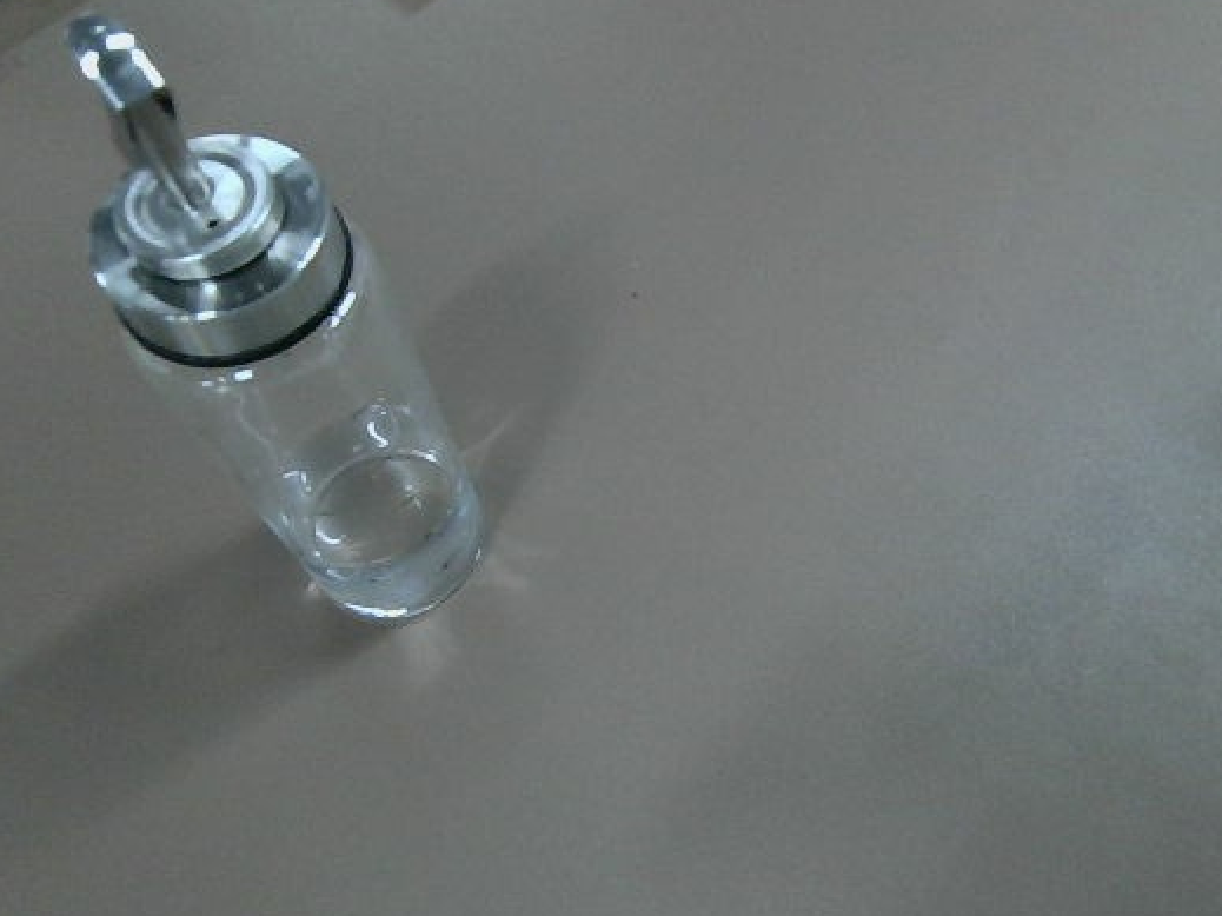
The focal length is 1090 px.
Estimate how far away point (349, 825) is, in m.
0.339
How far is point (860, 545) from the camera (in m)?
0.377
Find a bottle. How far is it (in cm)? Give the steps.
Pixel: (250, 297)
Edges: (153, 385), (361, 238)
Apparent size = sqrt((361 - 153)**2 + (385 - 238)**2) = 255 px
Actual size ~ 5.7 cm
Depth = focal length * actual size / apparent size = 1090 * 5.7 / 255 = 24.4 cm
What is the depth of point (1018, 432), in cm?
39.4
